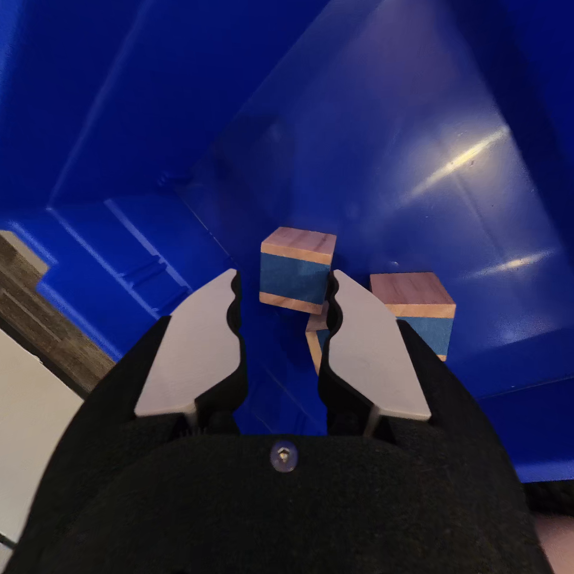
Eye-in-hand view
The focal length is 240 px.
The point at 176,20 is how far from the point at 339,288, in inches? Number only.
4.3
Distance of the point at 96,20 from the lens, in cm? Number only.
6.5
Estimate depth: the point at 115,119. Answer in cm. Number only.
9.3
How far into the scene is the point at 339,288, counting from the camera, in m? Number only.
0.111
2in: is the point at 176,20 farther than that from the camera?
Yes
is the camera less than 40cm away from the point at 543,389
Yes
